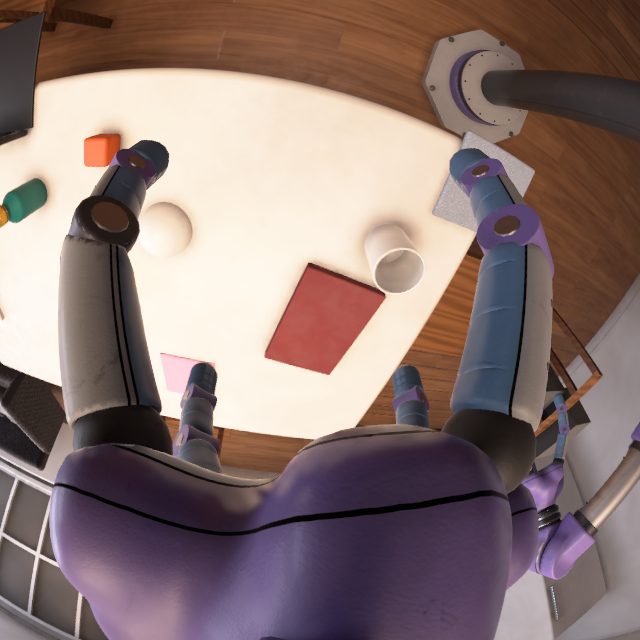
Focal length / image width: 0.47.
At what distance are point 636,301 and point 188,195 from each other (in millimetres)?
3090

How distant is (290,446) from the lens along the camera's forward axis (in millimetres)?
2725

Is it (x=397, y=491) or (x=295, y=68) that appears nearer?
(x=397, y=491)

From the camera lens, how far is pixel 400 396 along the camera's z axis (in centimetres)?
20.0

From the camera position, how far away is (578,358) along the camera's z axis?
2.075 metres

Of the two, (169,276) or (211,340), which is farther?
(211,340)

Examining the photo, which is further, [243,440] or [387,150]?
[243,440]

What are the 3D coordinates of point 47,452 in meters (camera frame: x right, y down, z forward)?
(-2.474, 1.203, 1.718)

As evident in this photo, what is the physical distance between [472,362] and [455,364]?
218.7 cm

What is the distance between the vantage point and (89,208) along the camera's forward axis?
0.062 metres

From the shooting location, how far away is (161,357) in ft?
2.441

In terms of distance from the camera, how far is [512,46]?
70.3 centimetres

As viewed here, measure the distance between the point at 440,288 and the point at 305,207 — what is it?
34.8 centimetres

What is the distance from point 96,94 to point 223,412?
945 millimetres

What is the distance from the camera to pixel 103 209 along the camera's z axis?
0.217 feet

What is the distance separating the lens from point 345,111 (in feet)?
1.304

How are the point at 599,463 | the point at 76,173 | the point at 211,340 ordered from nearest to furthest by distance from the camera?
the point at 76,173, the point at 211,340, the point at 599,463

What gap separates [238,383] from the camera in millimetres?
829

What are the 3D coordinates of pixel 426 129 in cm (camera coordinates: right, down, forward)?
(18.1, -32.4, 41.5)

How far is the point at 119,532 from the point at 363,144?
529 millimetres

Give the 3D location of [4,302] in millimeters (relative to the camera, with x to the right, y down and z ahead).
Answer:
(-1030, -57, 583)

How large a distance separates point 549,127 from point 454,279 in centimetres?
101.4

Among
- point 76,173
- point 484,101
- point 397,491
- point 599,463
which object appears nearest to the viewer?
point 397,491
